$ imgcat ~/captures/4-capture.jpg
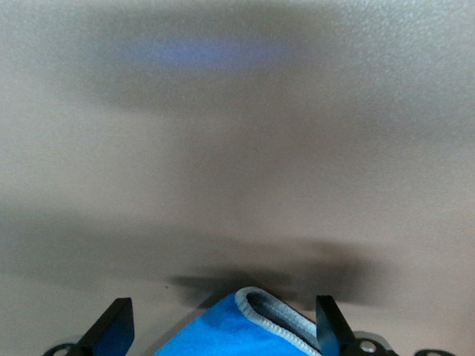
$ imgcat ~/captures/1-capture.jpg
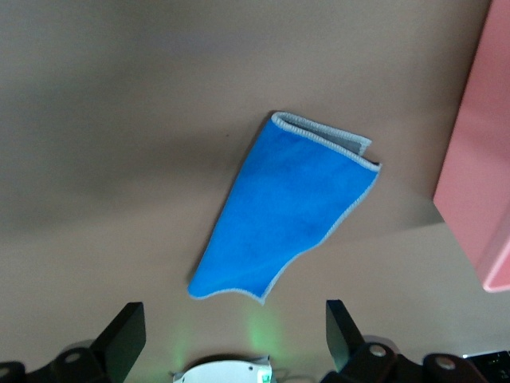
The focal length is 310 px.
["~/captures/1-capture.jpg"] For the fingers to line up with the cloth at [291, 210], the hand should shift 47 millimetres right.
